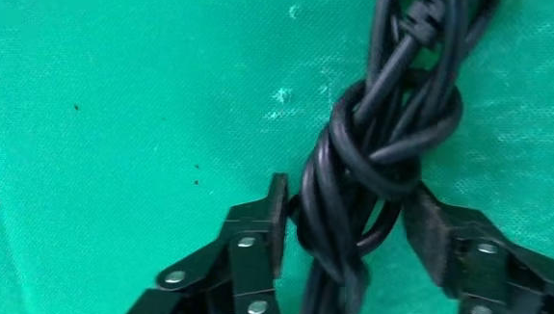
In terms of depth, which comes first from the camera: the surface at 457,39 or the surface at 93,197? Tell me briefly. Should be the surface at 457,39.
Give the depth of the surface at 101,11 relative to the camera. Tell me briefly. It's 175 mm away.
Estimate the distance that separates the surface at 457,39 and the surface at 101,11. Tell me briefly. ~134 mm
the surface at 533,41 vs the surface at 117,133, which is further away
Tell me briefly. The surface at 117,133 sits farther back.
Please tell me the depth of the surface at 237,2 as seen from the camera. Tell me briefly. It's about 161 mm away.
